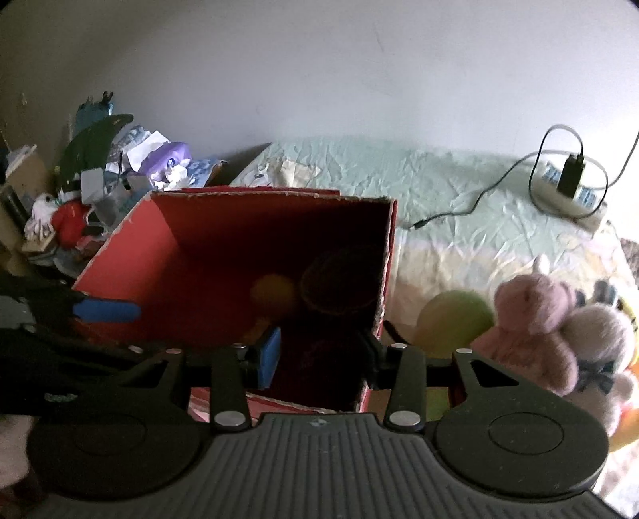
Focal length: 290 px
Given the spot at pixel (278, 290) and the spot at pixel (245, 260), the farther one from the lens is the spot at pixel (245, 260).
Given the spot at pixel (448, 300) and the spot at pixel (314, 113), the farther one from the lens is the spot at pixel (314, 113).
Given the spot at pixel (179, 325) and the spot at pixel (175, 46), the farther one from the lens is the spot at pixel (175, 46).
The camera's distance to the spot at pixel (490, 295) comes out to 0.32 m.
